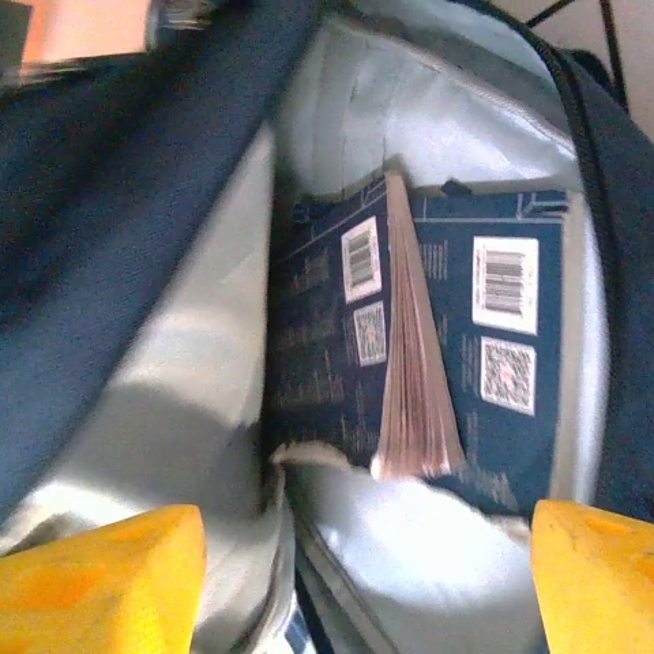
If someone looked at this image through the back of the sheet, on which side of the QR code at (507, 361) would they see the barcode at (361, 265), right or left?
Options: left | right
right
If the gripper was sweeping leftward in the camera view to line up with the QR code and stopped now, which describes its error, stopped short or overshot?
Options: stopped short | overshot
overshot
